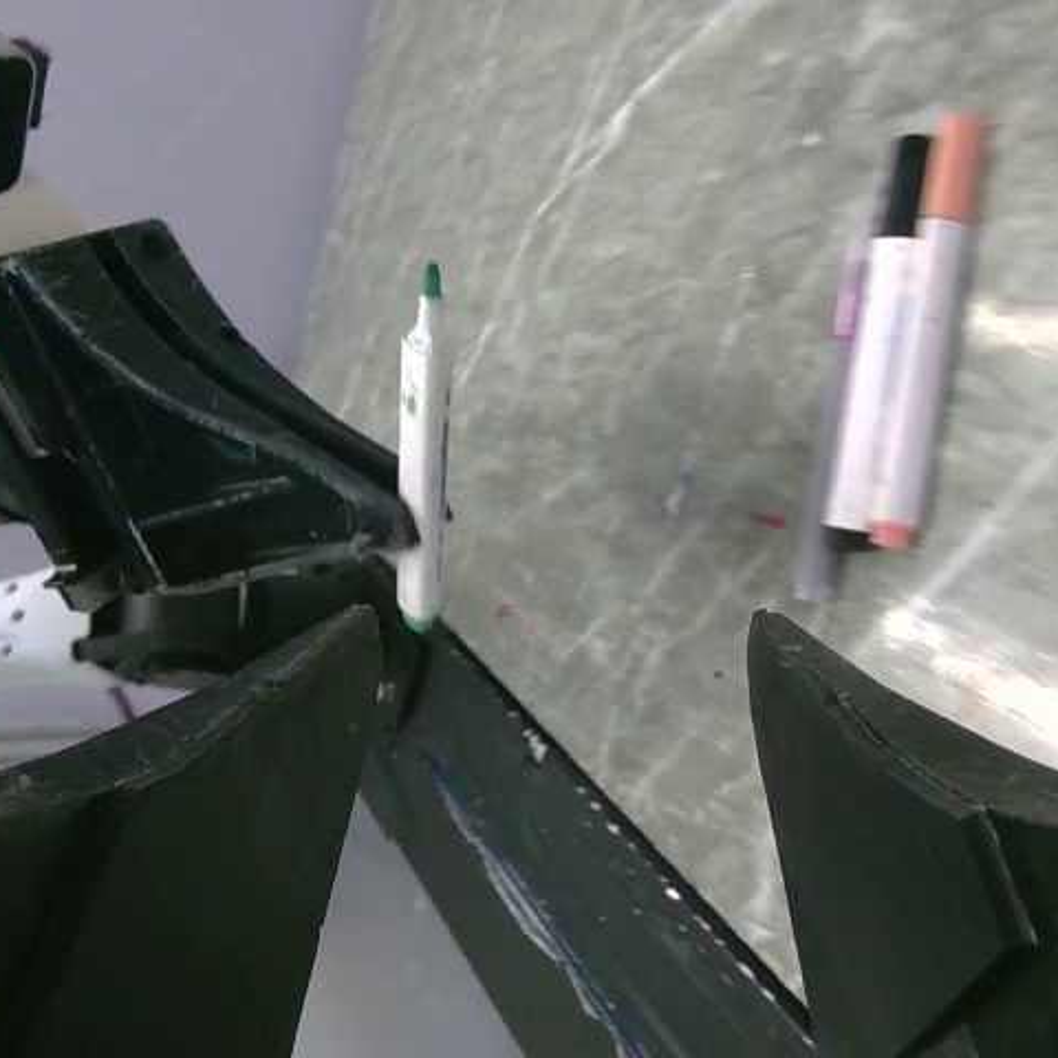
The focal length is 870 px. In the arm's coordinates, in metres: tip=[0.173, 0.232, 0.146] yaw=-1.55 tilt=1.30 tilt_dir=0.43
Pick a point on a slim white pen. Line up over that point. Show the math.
Slim white pen: pixel (893, 247)
Going straight down, the gripper lands at: (995, 658)
Offset right in the image ≈ -0.011 m
Offset up in the image ≈ 0.117 m
Image right, in the arm's axes = (cos(yaw), sin(yaw)) = (cos(-1.55), sin(-1.55)) = (0.021, -1.000)
Image up, in the arm's axes = (-sin(yaw), cos(yaw)) = (1.000, 0.021)
Move = offset right · image right + offset up · image up = -0.011 · (0.021, -1.000) + 0.117 · (1.000, 0.021) = (0.117, 0.013) m
Target = tip + move = (0.173, 0.232) + (0.117, 0.013) = (0.290, 0.245) m
Distance to move = √(0.117² + 0.013²) = 0.118 m
Already lined up (within 0.02 m)? 0.118 ≥ 0.02, so no
